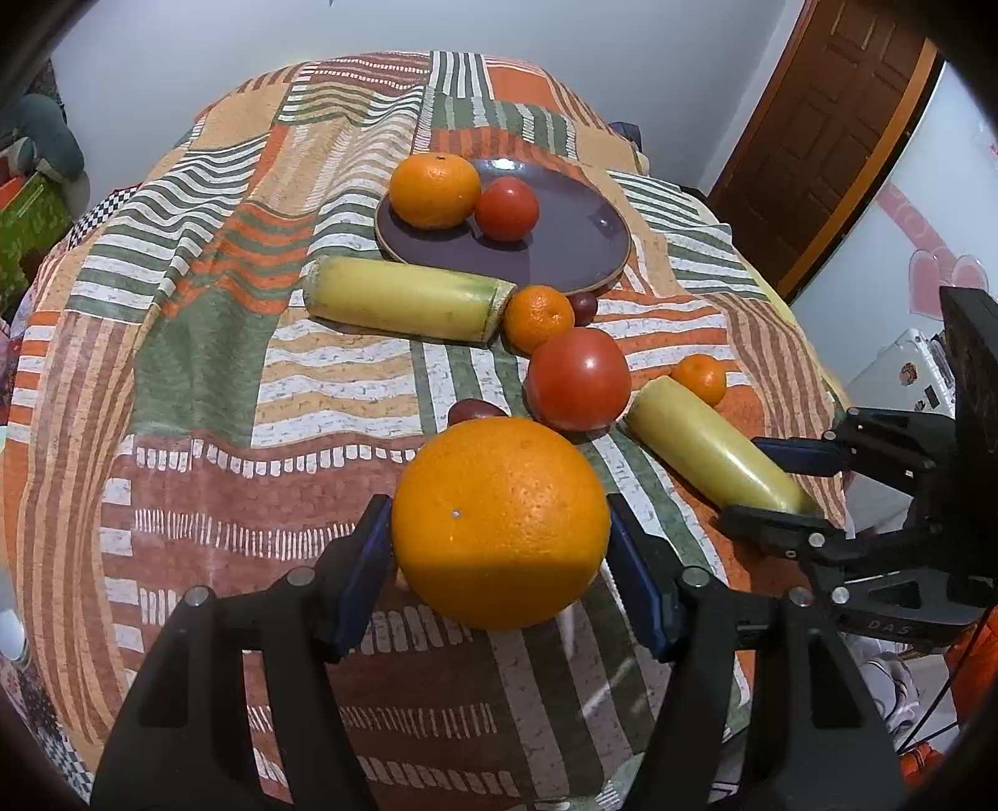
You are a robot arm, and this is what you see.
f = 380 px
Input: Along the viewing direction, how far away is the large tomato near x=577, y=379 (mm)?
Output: 158 millimetres.
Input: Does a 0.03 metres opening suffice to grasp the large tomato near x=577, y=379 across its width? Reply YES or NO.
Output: NO.
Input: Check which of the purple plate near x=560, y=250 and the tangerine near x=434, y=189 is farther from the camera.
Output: The purple plate.
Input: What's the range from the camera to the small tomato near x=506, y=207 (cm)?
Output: 24 centimetres.
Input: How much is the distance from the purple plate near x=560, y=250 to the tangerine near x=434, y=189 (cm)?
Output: 10 centimetres.
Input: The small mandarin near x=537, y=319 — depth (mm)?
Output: 189 millimetres.
